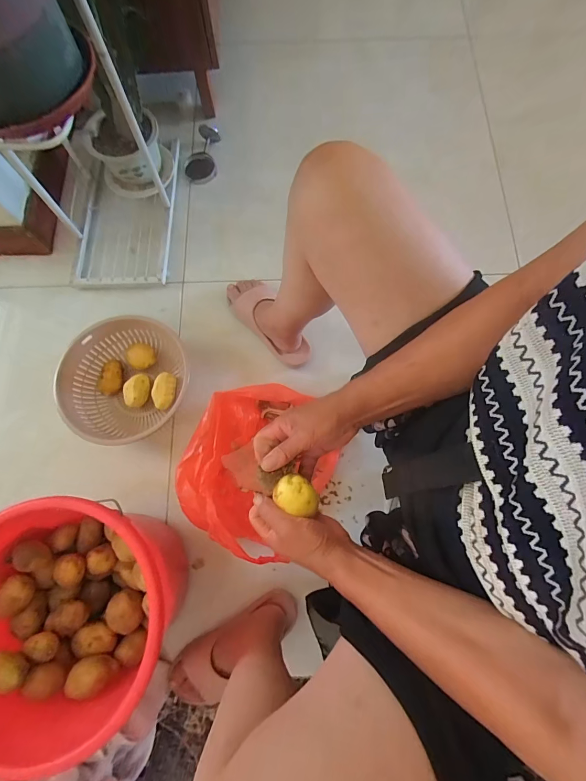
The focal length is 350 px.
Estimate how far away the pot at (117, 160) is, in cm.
83.8
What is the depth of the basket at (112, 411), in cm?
73.0
